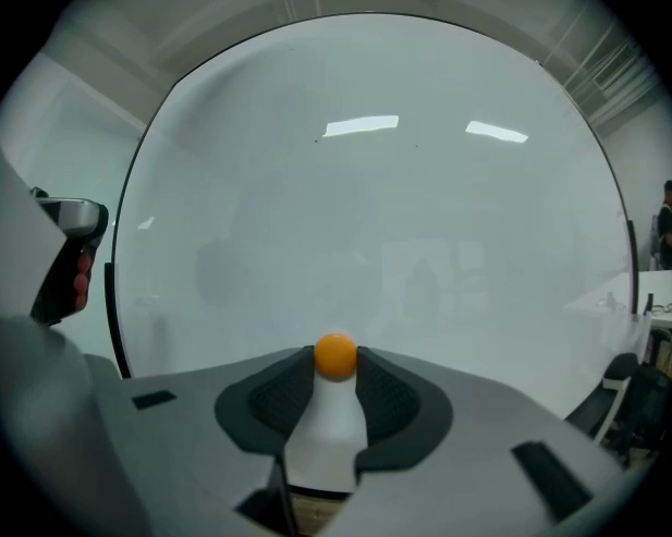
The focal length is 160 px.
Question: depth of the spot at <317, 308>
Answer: approx. 5.0in

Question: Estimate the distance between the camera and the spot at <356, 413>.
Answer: approx. 4.9in

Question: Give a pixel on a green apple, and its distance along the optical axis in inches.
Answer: can't see any green apple

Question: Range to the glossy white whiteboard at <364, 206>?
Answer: approx. 5.1in

